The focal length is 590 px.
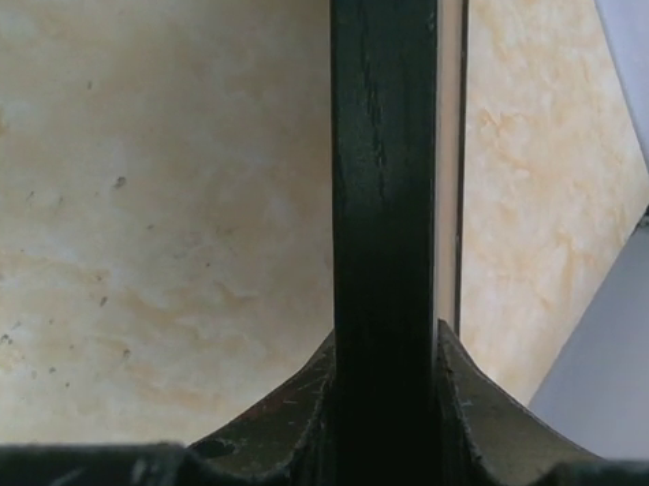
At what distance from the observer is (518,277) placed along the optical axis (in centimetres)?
47.9

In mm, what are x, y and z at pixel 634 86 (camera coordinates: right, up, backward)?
(303, 154, -542)

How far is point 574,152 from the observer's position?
50.4 cm

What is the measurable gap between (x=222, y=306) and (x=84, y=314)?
0.223ft

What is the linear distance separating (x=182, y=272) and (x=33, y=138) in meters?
0.090

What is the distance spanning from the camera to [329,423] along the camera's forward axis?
0.271 feet

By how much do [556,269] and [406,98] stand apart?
468 mm

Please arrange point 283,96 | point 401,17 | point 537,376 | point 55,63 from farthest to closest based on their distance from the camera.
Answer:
point 537,376
point 283,96
point 55,63
point 401,17

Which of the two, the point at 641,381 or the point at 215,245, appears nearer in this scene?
the point at 215,245

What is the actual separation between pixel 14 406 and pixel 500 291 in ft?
1.107

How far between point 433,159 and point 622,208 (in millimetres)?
557

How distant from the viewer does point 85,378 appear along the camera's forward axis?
29.5 cm

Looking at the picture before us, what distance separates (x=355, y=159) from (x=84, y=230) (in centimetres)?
22.3

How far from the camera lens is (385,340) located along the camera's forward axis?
9.9 centimetres

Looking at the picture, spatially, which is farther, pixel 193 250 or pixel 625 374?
pixel 625 374

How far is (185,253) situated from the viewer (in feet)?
1.027

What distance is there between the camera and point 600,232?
21.54 inches

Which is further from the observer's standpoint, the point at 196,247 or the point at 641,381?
the point at 641,381

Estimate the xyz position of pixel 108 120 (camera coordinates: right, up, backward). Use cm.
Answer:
(-9.7, 5.6, -28.4)

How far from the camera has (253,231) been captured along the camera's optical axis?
333 mm

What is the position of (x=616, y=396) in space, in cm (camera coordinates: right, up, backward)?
(28.1, -14.8, -53.3)

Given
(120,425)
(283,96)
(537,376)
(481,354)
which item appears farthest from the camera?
(537,376)

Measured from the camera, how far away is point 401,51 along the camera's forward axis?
3.44 inches
